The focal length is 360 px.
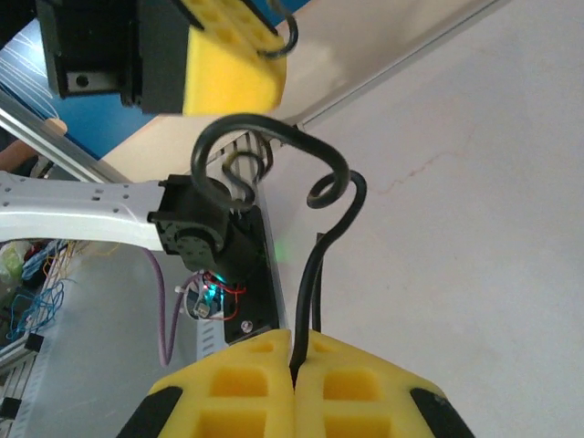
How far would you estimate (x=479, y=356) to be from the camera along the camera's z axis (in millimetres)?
276

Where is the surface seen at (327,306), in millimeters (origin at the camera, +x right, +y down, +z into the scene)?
(39, 91, 376)

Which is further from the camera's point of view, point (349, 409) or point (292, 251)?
point (292, 251)

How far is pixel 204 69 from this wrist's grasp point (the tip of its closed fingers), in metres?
0.11

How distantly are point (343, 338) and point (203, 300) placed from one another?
0.19 meters

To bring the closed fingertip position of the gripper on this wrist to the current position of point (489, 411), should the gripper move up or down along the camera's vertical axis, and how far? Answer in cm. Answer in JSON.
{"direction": "down", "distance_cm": 10.4}

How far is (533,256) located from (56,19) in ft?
1.16

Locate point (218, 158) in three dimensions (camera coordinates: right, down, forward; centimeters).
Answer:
(-13.8, -11.7, 69.0)

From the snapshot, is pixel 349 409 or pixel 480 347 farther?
pixel 480 347

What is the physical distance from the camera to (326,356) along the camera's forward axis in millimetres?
75

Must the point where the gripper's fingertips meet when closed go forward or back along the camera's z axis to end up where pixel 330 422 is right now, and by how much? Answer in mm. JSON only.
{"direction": "back", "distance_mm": 37}

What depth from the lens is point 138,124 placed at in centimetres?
64.2

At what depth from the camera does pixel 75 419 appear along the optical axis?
490 millimetres

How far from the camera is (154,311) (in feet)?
1.74

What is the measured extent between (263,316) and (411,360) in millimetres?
166

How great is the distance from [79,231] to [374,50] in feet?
1.75

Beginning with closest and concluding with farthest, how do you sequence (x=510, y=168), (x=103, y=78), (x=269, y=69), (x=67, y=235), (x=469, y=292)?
(x=269, y=69) < (x=103, y=78) < (x=469, y=292) < (x=510, y=168) < (x=67, y=235)

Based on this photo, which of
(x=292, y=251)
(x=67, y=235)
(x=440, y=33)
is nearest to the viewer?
(x=67, y=235)

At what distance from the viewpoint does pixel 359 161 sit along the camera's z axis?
1.558ft

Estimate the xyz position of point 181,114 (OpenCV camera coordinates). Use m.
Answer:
(-0.048, -0.046, 0.156)

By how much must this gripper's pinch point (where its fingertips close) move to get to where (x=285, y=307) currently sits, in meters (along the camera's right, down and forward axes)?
(-0.007, 0.065, 0.310)

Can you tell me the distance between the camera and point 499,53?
1.471ft

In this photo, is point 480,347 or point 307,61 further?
point 307,61

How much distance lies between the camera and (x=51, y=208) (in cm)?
35.7

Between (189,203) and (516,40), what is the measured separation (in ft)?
1.46

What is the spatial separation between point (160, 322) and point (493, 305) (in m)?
0.39

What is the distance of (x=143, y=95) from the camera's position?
170 mm
